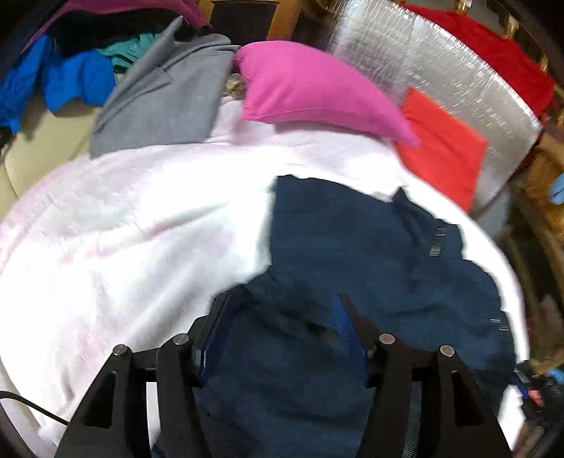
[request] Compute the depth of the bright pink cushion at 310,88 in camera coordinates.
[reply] 0.280 meters
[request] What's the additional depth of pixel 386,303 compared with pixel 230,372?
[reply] 0.029 meters
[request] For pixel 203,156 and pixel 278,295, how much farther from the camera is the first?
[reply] 0.162 meters
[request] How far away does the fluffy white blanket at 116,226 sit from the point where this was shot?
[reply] 0.204 meters
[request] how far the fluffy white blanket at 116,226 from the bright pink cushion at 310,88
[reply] 0.341 meters
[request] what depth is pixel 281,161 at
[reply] 0.382 meters
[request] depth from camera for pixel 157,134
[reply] 0.316 meters
